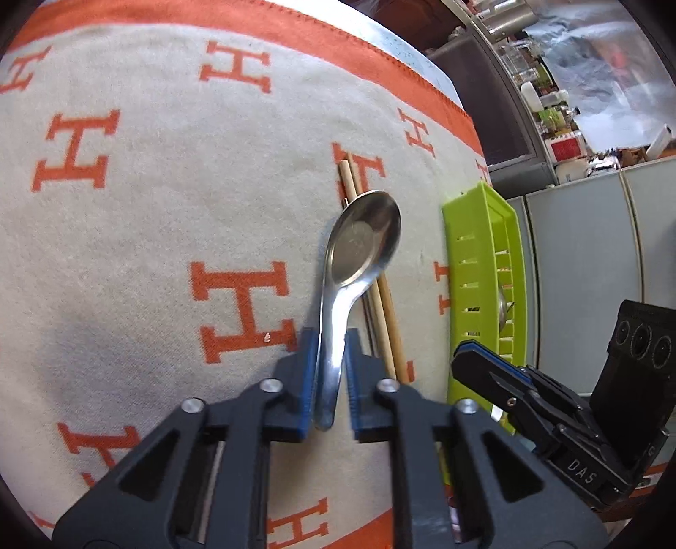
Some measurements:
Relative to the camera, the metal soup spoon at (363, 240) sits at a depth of 5.4 inches.
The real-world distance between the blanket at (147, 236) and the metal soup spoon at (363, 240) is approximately 4.1 inches.
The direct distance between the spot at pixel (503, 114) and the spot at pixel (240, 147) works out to 31.4 inches.
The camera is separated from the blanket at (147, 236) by 3.4 inches.
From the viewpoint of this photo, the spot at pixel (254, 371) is 4.2 inches away.
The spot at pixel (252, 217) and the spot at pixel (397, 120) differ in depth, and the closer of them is the spot at pixel (252, 217).
